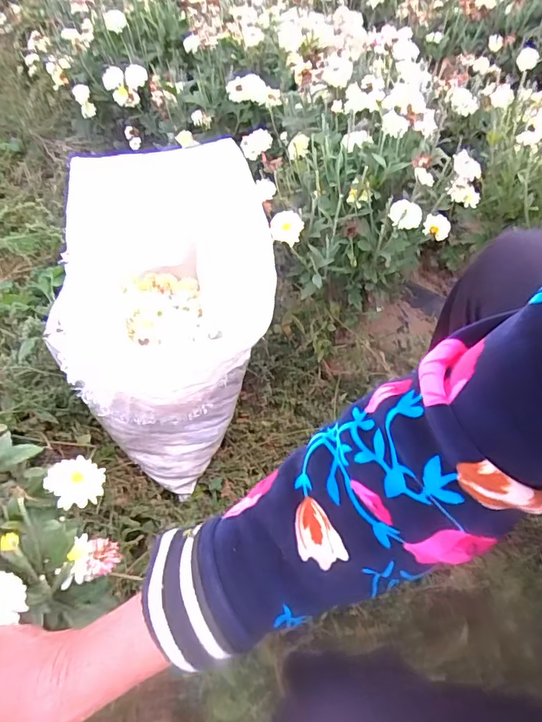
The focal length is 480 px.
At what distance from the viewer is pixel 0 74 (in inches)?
59.57

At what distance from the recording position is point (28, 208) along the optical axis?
1.221 meters

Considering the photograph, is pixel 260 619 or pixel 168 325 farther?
pixel 168 325

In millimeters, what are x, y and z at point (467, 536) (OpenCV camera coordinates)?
(99, 88, 240)

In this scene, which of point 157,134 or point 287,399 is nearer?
point 287,399

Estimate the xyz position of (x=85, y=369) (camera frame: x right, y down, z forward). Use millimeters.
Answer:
(-235, 11, 602)

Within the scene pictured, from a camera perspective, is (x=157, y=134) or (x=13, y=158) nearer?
(x=157, y=134)

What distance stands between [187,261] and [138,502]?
0.407 metres

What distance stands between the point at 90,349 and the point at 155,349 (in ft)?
0.283

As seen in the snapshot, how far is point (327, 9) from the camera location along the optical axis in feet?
3.318

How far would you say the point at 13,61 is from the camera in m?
1.533

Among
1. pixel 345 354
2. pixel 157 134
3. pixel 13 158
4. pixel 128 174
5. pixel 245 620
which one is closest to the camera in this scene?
pixel 245 620

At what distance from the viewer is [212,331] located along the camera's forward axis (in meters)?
0.646

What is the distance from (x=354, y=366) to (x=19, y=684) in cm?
60.8

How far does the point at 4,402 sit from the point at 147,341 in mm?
219

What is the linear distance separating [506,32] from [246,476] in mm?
949

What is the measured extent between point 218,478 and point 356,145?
1.694ft

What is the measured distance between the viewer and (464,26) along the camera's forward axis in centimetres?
88.5

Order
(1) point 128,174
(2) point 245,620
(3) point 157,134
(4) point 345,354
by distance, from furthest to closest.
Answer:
(3) point 157,134
(4) point 345,354
(1) point 128,174
(2) point 245,620

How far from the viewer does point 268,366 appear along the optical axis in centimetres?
82.9

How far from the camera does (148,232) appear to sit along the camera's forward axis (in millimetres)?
746

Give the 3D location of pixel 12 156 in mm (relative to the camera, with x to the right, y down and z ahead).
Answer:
(-758, -600, 1397)

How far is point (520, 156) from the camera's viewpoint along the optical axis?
0.584 meters
